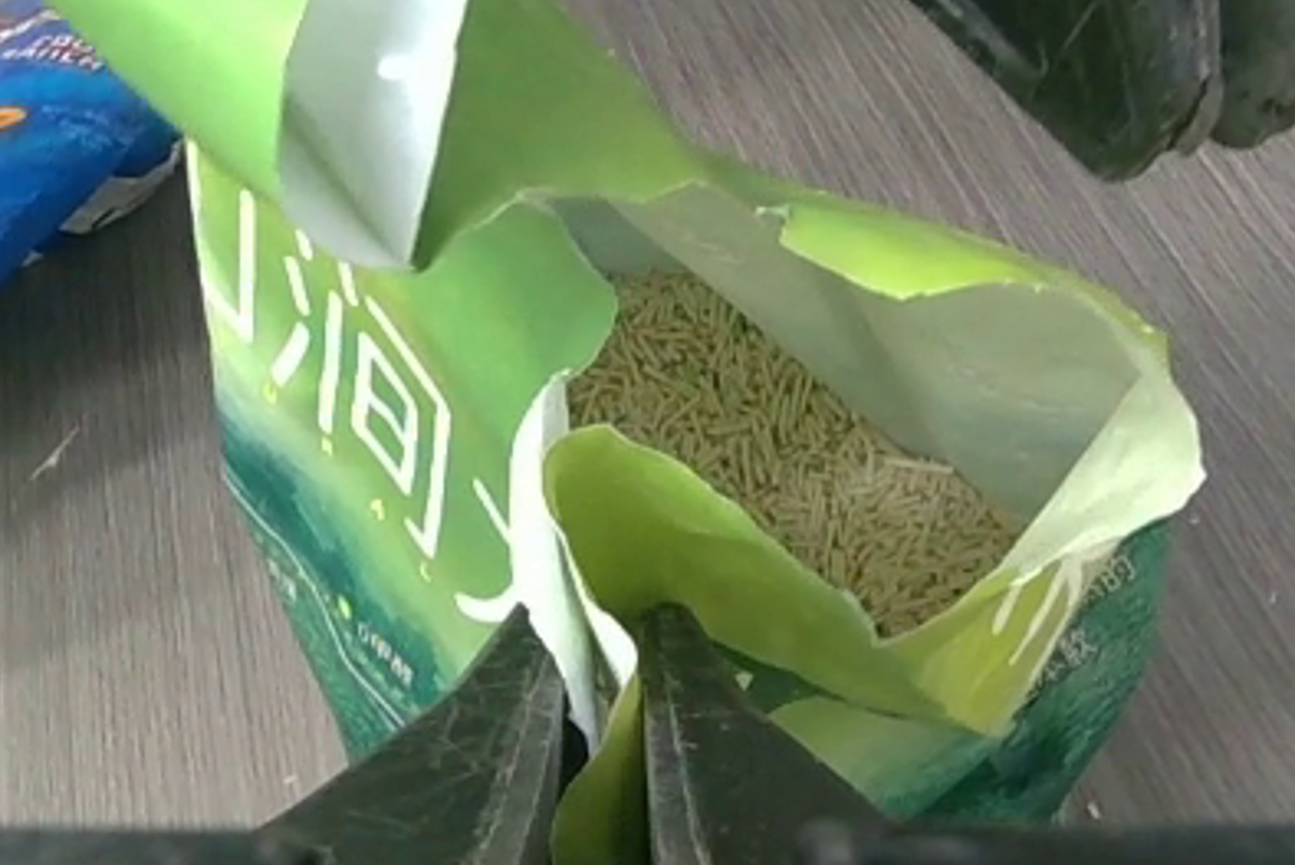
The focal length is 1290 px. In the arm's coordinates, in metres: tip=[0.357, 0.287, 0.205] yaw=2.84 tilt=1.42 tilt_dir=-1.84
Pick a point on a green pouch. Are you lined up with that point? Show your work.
Green pouch: pixel (550, 508)
Going straight down, the gripper lands at: (602, 621)
Gap right in the image ≈ 0.003 m
Gap up in the image ≈ -0.001 m
Image right, in the arm's axes = (cos(yaw), sin(yaw)) = (cos(2.84), sin(2.84)) = (-0.955, 0.297)
Image up, in the arm's axes = (-sin(yaw), cos(yaw)) = (-0.297, -0.955)
Move = gap right * image right + gap up * image up = 0.003 * (-0.955, 0.297) + (-0.001) * (-0.297, -0.955) = (-0.003, 0.002) m
Goal = tip + move = (0.357, 0.287) + (-0.003, 0.002) = (0.354, 0.289) m
Length of the move = sqrt((-0.003)^2 + 0.002^2) = 0.004 m
Lined up (within 0.02 m)? 0.004 < 0.02, so yes
